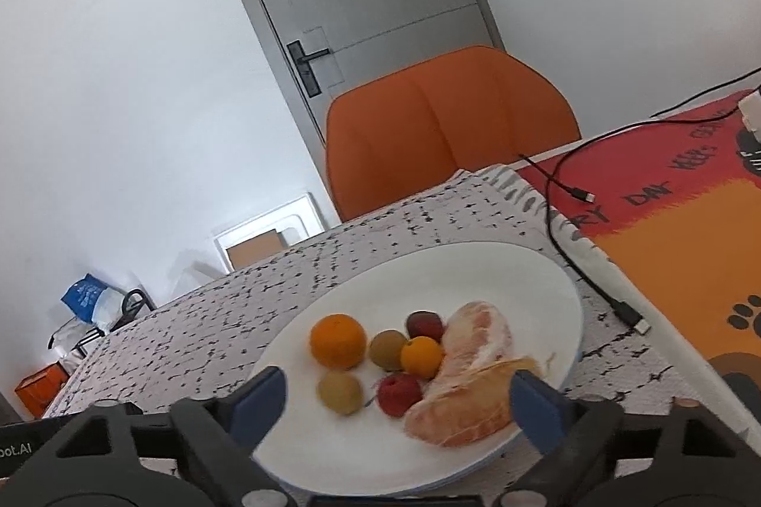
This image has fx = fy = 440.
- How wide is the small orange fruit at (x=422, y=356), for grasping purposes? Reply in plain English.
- The small orange fruit at (x=422, y=356) is approximately 0.024 m in width.
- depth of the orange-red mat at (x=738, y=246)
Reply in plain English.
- The camera is separated from the orange-red mat at (x=738, y=246) by 0.246 m.
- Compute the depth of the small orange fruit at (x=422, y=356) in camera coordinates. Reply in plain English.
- The camera is separated from the small orange fruit at (x=422, y=356) by 0.247 m.
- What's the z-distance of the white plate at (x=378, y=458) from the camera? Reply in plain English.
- From where the picture was taken, the white plate at (x=378, y=458) is about 0.215 m away.
